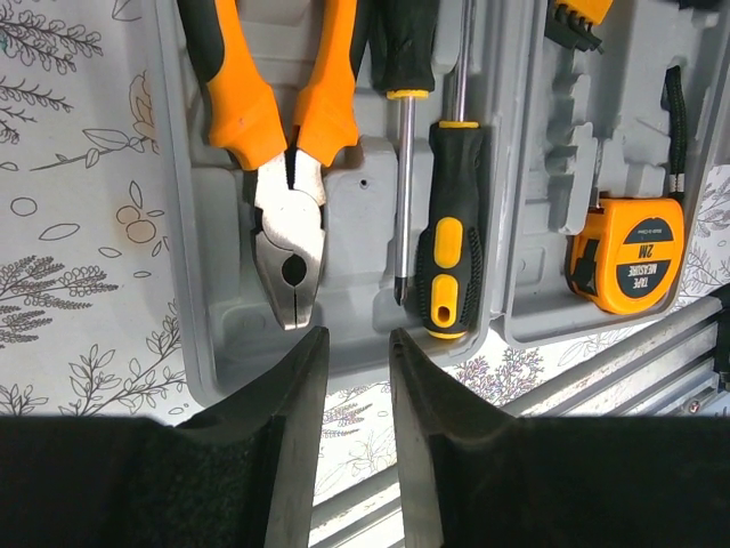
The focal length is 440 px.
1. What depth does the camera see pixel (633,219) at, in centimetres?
Approx. 20.4 centimetres
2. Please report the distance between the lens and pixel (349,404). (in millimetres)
Approx. 200 millimetres
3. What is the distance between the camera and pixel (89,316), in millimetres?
Approx. 147 millimetres
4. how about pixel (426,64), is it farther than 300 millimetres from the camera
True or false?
False
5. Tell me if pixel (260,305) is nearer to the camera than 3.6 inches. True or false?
False
